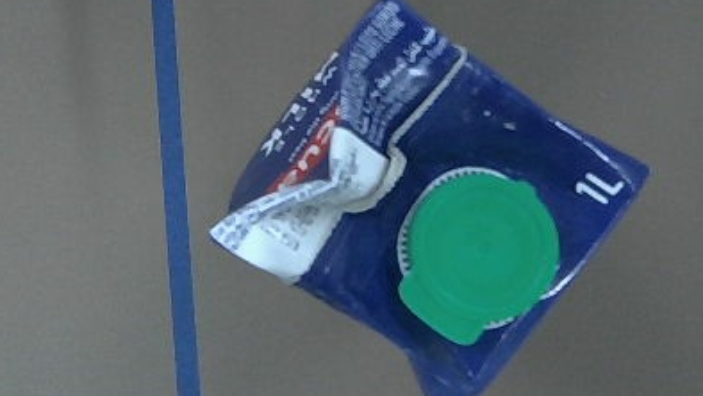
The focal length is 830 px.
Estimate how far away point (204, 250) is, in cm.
37.0
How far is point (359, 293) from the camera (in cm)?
17.1
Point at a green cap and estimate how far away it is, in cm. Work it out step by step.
Location: (484, 250)
Endpoints: (400, 297), (544, 207)
Apparent span = √((544 - 400)² + (297 - 207)²) = 170 px
Actual span ≈ 3.5 cm
Depth = focal length × actual span / apparent span = 830 × 3.5 / 170 = 17.1 cm
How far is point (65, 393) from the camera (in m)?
0.370
